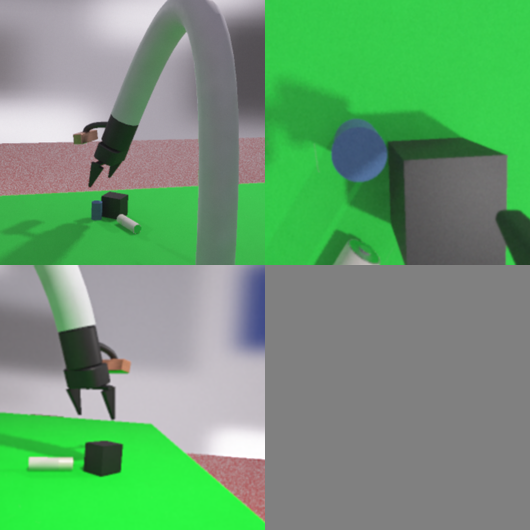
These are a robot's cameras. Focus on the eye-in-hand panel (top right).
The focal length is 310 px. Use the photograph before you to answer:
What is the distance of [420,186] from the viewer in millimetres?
132

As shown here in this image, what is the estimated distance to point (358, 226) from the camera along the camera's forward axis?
0.595 feet

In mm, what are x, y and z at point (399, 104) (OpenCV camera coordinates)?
(0, -15, 176)

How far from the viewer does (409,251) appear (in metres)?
0.135

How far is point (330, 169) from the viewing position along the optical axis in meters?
0.174

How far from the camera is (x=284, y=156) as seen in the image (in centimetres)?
16.9

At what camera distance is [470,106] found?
0.599 ft

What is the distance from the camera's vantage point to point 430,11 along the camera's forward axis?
172 mm

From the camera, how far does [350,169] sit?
0.446 feet

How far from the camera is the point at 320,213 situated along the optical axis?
0.176 meters
